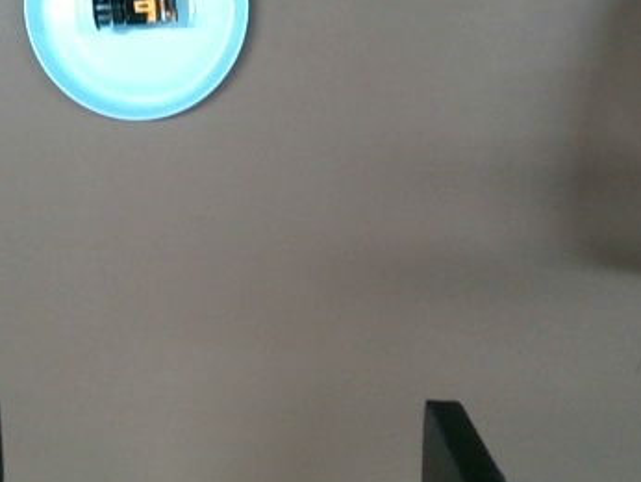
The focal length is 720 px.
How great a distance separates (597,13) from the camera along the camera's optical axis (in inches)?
23.35

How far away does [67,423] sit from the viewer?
2.158ft

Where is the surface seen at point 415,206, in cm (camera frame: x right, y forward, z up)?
(8.1, 62.5, 3.0)

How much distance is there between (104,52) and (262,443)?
0.38 meters

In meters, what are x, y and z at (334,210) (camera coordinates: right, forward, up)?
(0.011, 0.622, 0.027)

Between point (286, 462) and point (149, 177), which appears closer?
point (149, 177)

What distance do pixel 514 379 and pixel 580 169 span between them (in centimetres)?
19.4

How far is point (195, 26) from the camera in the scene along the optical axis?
57.1 centimetres

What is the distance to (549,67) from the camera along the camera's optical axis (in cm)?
60.2

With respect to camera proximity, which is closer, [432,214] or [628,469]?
[432,214]

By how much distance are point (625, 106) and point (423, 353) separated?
27.1 cm

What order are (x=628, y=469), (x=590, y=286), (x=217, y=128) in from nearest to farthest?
(x=217, y=128) → (x=590, y=286) → (x=628, y=469)

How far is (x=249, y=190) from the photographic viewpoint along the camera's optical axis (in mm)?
614

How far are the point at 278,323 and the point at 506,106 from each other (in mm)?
270

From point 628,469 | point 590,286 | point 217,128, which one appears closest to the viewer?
point 217,128

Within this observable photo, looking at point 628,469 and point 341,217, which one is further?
point 628,469

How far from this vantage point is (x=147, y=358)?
2.120ft

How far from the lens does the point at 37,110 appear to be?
588 mm

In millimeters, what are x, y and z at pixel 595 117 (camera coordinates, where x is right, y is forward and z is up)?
(229, 614, 104)

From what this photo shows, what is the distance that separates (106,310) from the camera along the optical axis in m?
0.63

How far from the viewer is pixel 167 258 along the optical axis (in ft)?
2.05

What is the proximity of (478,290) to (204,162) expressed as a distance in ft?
0.86

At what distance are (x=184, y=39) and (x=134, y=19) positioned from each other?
0.155 feet
